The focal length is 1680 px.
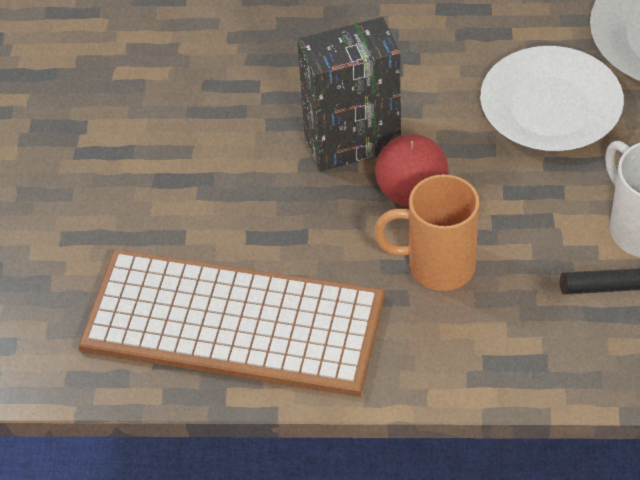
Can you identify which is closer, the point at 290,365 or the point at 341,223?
the point at 290,365

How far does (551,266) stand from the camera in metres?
1.806

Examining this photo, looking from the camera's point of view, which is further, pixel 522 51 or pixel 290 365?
pixel 522 51

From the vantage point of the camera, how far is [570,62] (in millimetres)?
1970

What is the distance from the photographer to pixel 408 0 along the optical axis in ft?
6.773

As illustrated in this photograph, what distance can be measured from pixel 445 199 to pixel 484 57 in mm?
289

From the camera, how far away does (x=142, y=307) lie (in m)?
1.775

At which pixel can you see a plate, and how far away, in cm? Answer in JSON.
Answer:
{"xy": [552, 98], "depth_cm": 194.9}

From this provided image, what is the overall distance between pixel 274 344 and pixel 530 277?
0.942 feet

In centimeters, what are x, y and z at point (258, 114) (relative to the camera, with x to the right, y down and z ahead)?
(-7.2, -14.6, 195.9)

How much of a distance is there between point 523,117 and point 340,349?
38.8 centimetres

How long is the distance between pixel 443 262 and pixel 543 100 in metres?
0.299

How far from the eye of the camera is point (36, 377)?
1.746 metres

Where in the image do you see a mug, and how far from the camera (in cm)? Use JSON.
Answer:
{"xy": [435, 245], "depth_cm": 173.2}

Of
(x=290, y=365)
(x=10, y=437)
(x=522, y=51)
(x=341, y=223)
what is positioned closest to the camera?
(x=290, y=365)

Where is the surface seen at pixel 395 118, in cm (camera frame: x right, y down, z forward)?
(8.4, -13.5, 187.0)

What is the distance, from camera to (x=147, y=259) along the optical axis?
1.814 m

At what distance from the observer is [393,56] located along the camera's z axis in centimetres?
179.2

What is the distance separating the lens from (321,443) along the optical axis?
248.0 cm
